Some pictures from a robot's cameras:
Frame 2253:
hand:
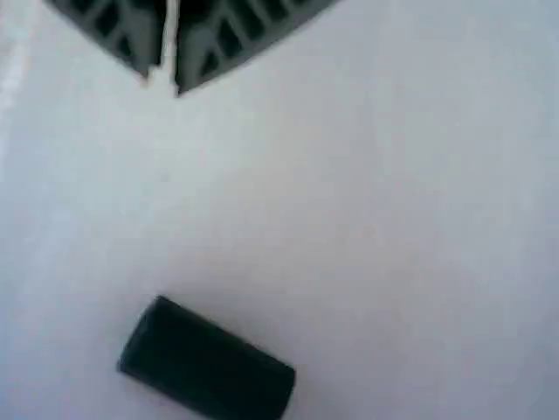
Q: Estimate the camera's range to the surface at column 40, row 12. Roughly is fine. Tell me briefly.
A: Maybe 23 centimetres.
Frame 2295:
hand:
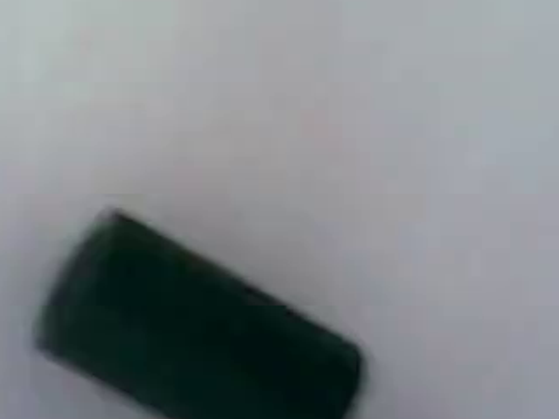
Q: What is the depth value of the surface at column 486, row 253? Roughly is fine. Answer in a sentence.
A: The camera is 23 centimetres from the surface at column 486, row 253.
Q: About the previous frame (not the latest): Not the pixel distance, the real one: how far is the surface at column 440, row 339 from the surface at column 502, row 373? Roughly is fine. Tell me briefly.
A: Around 4 centimetres.
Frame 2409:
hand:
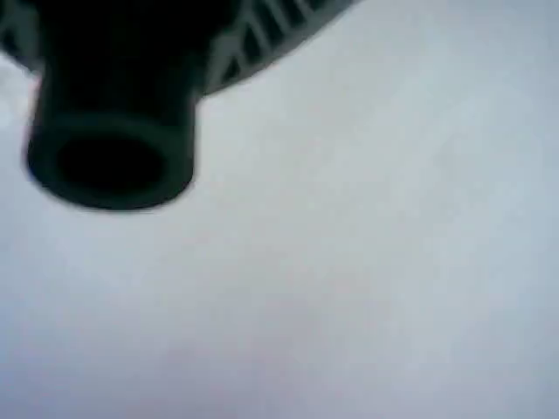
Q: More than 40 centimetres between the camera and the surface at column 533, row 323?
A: No
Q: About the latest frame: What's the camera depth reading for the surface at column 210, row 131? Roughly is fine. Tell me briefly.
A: Around 26 centimetres.
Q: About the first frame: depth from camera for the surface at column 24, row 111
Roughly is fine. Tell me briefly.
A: Estimated at 24 centimetres.
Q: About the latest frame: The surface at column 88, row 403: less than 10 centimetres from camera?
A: No
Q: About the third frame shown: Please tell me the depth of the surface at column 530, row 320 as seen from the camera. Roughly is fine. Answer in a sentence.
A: The surface at column 530, row 320 sits about 28 centimetres away.
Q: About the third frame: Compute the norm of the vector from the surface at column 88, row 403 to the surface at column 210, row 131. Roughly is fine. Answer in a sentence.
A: That's roughly 19 centimetres.
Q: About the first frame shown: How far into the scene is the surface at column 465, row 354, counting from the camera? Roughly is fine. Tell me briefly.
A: Roughly 22 centimetres from the viewpoint.
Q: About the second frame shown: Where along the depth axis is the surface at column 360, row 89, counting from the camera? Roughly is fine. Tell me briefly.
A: Roughly 22 centimetres from the viewpoint.
